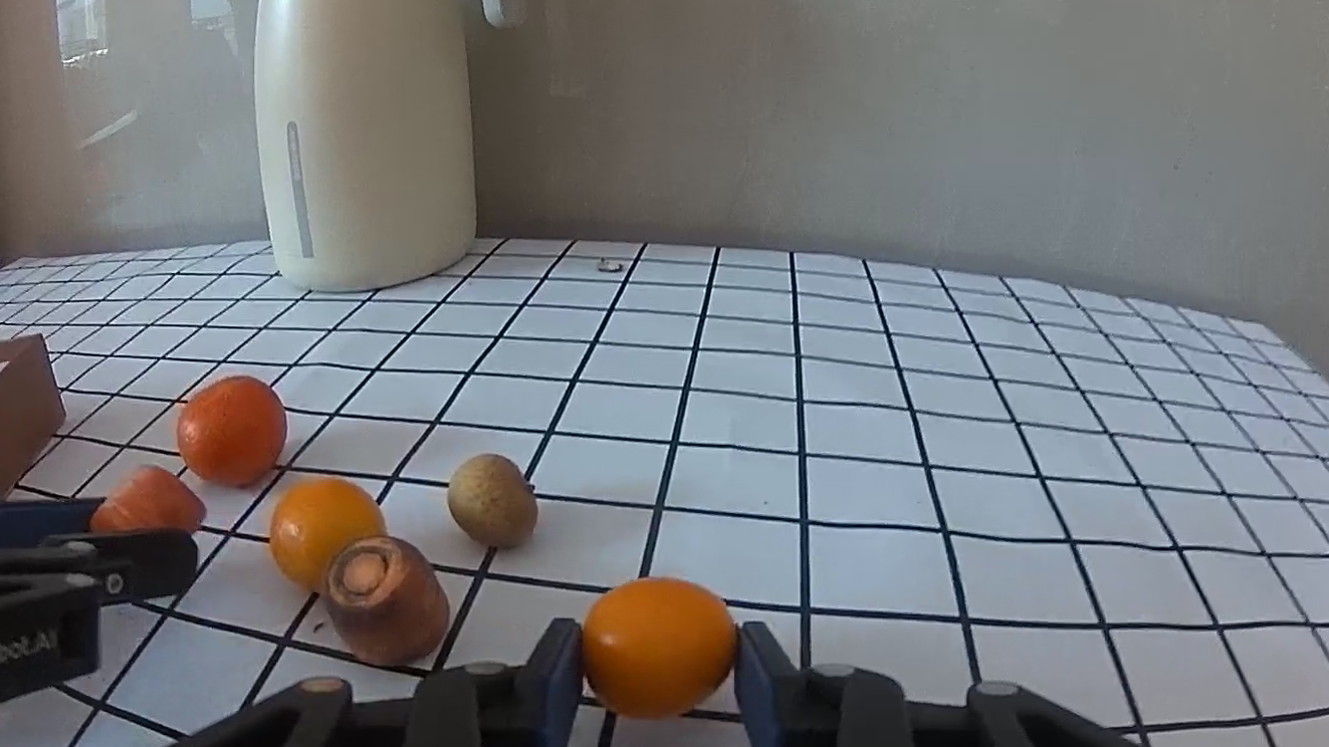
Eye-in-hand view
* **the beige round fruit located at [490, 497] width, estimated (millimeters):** 25
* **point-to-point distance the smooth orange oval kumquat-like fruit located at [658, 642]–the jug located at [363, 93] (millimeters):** 357
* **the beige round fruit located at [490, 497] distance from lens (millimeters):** 216
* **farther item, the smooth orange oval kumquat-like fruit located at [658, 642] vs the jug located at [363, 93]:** jug
